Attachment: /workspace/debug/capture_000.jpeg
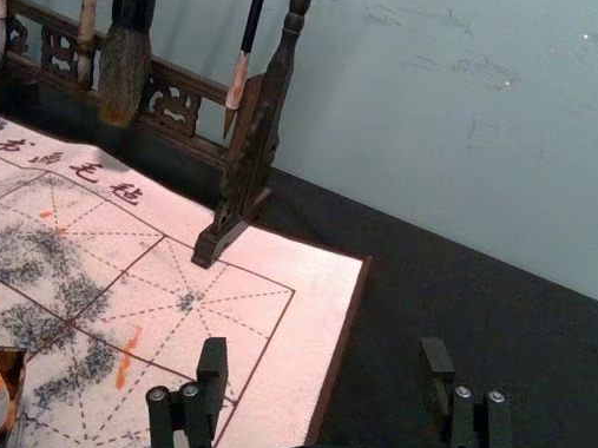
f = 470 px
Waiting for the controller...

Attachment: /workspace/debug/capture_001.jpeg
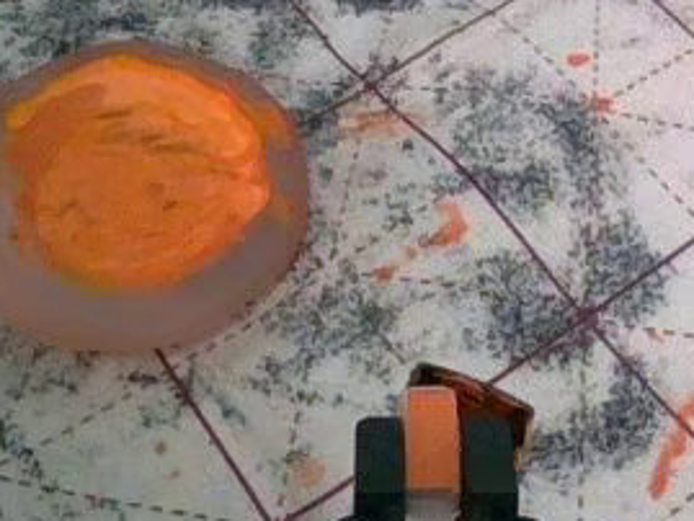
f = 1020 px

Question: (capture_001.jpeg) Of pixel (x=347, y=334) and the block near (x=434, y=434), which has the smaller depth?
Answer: the block near (x=434, y=434)

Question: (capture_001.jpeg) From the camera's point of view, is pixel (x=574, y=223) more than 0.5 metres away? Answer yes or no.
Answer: no

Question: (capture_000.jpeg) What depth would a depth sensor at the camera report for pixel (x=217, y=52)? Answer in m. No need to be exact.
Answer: around 0.43 metres

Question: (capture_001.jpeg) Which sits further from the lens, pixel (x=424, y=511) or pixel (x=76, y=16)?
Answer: pixel (x=76, y=16)

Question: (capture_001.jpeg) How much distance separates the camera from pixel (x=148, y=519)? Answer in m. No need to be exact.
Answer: around 0.24 metres

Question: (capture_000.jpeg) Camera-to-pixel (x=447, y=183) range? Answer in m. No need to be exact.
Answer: around 0.42 metres

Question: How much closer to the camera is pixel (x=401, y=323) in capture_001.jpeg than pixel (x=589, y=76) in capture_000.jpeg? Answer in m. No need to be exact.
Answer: 0.09 metres

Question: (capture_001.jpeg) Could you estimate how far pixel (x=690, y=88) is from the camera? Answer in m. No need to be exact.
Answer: around 0.31 metres

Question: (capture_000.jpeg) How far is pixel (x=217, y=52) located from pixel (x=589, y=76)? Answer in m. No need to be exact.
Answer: around 0.32 metres

